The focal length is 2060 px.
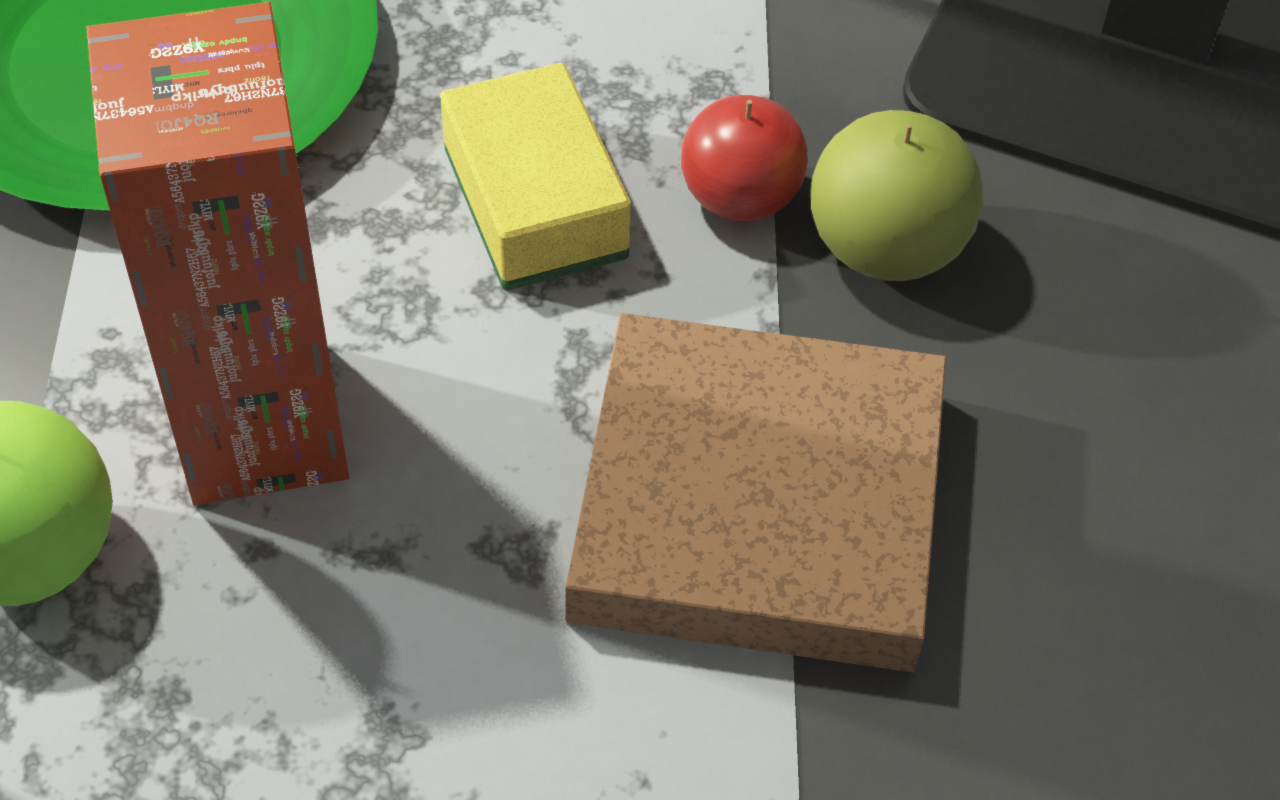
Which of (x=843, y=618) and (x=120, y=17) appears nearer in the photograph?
(x=843, y=618)

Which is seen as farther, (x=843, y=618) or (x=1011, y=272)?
(x=1011, y=272)

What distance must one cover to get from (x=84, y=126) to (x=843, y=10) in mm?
389

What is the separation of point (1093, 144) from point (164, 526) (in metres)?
0.479

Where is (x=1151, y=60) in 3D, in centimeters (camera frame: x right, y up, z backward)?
(25.9, 17.2, -104.4)

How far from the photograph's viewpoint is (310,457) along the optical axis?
2.873 ft

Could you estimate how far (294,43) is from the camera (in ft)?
3.414

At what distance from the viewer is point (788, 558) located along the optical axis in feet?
2.766

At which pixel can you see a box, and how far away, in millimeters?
[218, 246], 756 millimeters

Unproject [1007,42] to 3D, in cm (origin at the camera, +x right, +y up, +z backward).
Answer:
(18.7, 18.2, -104.9)

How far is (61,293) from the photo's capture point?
3.128ft

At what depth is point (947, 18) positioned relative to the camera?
1.058m

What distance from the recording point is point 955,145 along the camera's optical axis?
3.050ft

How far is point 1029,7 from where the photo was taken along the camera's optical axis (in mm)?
1064

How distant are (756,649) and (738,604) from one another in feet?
0.100

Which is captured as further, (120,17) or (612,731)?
(120,17)

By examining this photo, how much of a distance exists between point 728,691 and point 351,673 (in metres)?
0.154

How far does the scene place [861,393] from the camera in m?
0.892
